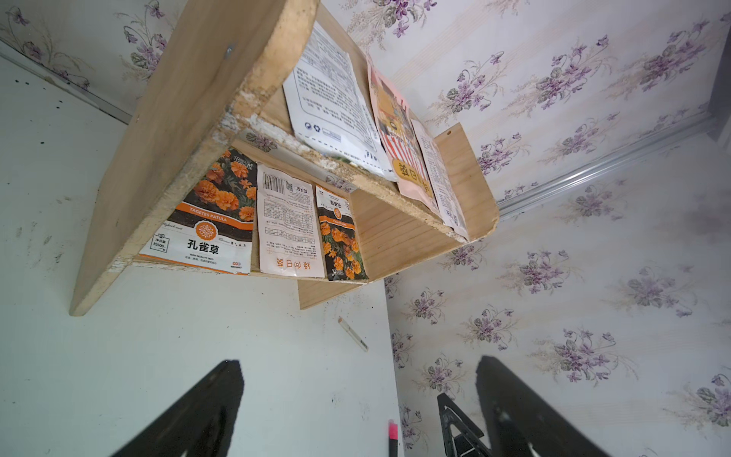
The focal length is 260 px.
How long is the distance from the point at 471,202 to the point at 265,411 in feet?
1.692

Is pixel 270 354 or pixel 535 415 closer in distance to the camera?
pixel 535 415

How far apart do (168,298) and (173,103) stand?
35.4cm

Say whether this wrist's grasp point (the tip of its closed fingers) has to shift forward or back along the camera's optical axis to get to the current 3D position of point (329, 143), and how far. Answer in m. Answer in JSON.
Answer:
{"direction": "forward", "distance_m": 0.073}

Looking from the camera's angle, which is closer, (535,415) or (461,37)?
(535,415)

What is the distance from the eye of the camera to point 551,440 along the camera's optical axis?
6.2 centimetres

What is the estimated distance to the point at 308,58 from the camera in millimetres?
191

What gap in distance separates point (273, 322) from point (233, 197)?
1.051ft

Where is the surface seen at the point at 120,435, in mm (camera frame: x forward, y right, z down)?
(333, -314, 256)

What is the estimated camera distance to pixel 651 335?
58.7 cm

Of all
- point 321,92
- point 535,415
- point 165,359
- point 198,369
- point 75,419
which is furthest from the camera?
point 198,369

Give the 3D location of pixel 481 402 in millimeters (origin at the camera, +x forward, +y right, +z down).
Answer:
(95, 45, 62)

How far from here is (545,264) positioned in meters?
0.754

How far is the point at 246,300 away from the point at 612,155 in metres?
1.006

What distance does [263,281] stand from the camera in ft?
1.901

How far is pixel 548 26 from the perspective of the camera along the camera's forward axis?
0.465 meters

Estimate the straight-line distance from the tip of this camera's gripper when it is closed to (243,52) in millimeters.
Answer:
142

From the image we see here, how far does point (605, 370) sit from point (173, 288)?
95.0 centimetres

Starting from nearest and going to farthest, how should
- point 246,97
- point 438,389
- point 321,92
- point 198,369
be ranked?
point 246,97 → point 321,92 → point 198,369 → point 438,389

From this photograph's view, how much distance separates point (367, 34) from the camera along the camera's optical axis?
1.479 ft

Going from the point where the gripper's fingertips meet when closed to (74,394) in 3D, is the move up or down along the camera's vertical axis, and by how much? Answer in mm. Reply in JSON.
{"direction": "down", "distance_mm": 145}

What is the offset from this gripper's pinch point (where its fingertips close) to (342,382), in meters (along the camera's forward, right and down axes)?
(0.551, -0.046, 0.320)

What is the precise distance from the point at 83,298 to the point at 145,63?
373 mm

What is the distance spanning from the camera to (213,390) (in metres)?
0.075

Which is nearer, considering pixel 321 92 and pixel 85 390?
pixel 321 92

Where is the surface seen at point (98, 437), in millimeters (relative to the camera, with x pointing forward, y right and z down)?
(319, -328, 247)

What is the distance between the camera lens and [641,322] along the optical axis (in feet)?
1.972
